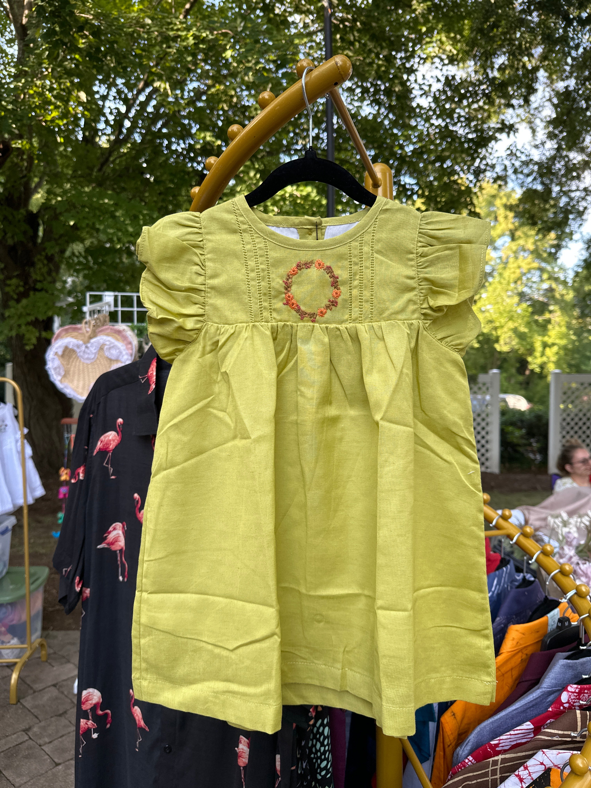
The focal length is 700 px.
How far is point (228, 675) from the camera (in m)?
0.68
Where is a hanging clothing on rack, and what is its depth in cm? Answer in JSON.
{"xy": [314, 465], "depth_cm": 72.1}
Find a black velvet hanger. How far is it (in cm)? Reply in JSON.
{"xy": [310, 173], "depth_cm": 72.3}
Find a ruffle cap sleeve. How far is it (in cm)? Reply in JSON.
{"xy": [173, 281], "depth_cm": 69.4}
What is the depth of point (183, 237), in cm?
70.1
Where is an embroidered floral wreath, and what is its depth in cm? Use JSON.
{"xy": [292, 299], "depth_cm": 71.6}
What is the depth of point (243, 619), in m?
0.69
